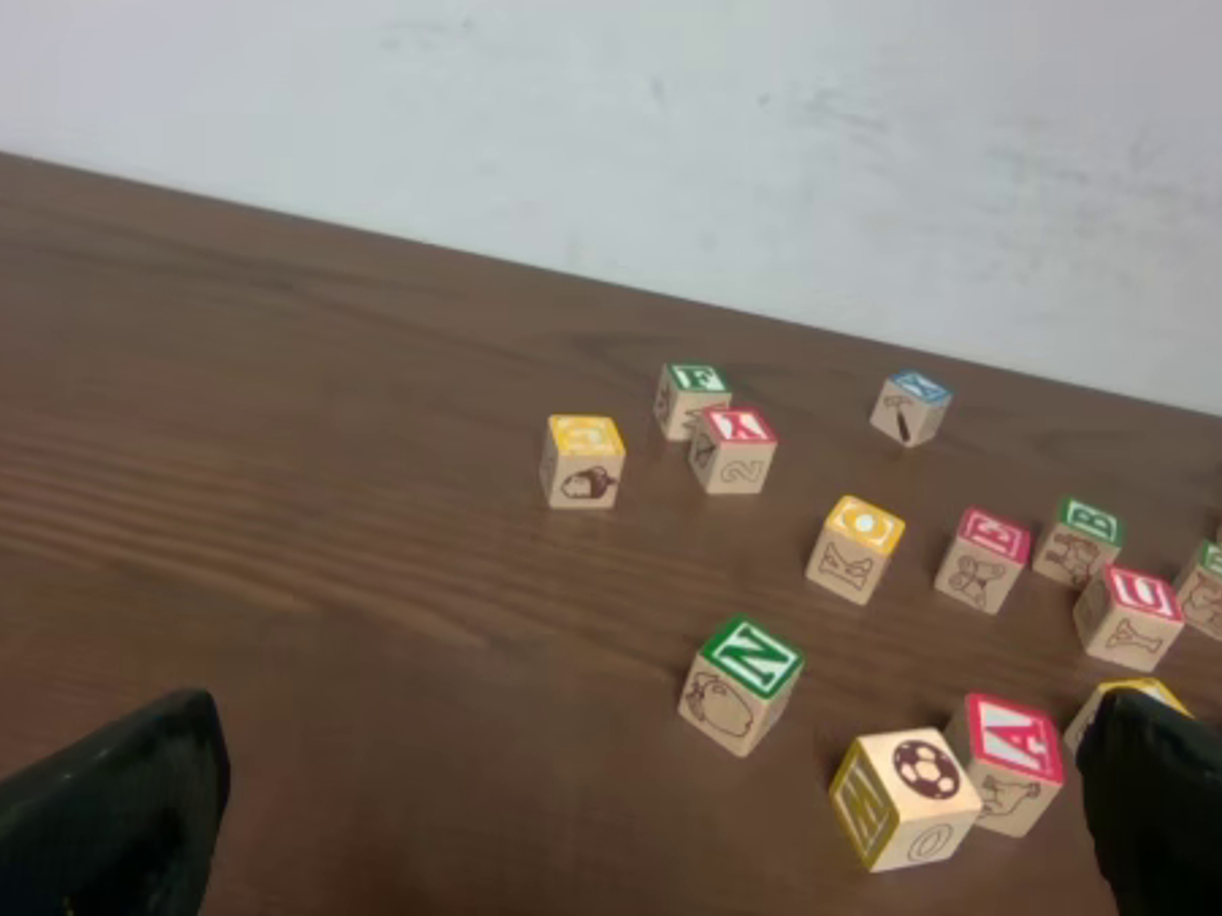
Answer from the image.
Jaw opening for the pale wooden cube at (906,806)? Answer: Approximately 4.1 centimetres.
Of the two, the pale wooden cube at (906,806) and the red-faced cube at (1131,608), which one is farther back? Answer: Looks like the red-faced cube.
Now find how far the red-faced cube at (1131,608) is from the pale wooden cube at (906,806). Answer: Somewhere around 16.8 centimetres.
